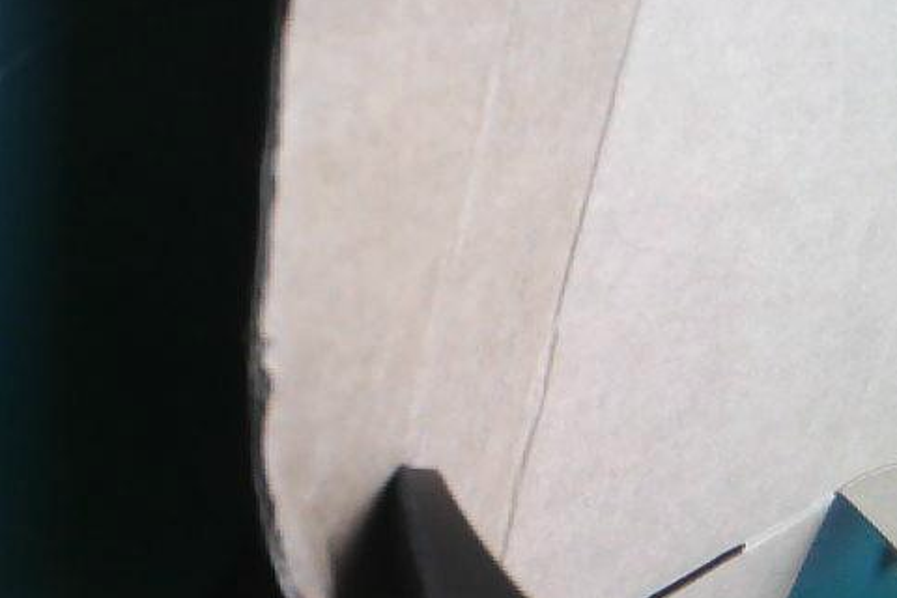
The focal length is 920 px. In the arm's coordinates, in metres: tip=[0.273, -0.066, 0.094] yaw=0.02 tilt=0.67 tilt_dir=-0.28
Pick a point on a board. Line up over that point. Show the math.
Board: at (694, 178)
Where the gripper would land: (294, 480)
Gap right in the picture ~ 0.082 m
Gap up in the picture ~ 0.024 m
Picture right, in the arm's axes = (cos(yaw), sin(yaw)) = (cos(0.02), sin(0.02)) = (1.000, 0.020)
Picture up, in the arm's axes = (-sin(yaw), cos(yaw)) = (-0.020, 1.000)
Move = gap right * picture right + gap up * picture up = 0.082 * (1.000, 0.020) + 0.024 * (-0.020, 1.000) = (0.082, 0.026) m
Target = tip + move = (0.273, -0.066) + (0.082, 0.026) = (0.355, -0.040) m
Distance to move = sqrt(0.082**2 + 0.026**2) = 0.086 m
Lined up before moving (within 0.02 m)? 0.086 >= 0.02, so no
